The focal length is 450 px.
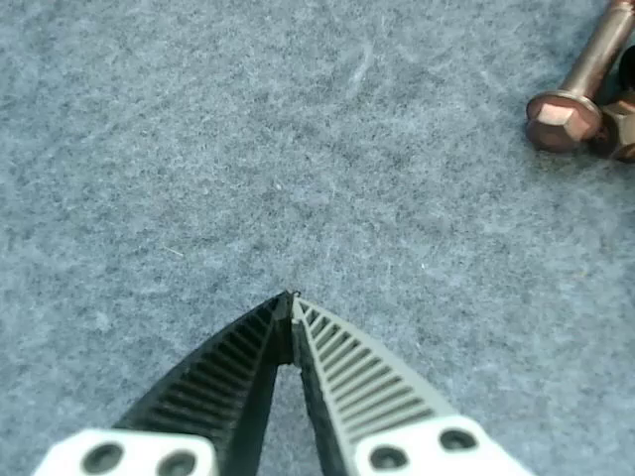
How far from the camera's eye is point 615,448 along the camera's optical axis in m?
0.130

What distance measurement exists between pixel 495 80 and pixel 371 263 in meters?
0.070

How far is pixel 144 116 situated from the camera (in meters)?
0.151

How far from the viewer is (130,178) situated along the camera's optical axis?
0.149m

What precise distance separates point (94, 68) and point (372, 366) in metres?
0.136

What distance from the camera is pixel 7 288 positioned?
0.486ft

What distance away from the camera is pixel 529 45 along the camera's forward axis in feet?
0.471

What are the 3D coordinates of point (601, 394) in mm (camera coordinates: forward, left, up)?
(131, -83, -46)

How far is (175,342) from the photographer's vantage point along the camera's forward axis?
14.2 centimetres

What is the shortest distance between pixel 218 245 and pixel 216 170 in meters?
0.025

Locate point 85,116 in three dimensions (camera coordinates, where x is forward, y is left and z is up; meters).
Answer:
(0.153, 0.079, 0.042)

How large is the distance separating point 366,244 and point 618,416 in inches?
3.50

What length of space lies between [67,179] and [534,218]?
0.152m

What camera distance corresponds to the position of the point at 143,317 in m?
0.144

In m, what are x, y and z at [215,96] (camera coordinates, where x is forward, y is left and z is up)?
(0.150, 0.034, 0.047)

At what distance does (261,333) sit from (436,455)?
5.4 cm

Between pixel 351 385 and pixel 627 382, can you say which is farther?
pixel 627 382

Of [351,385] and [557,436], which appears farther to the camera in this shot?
[557,436]

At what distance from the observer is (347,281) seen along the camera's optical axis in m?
0.140

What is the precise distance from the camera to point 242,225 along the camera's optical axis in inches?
5.69
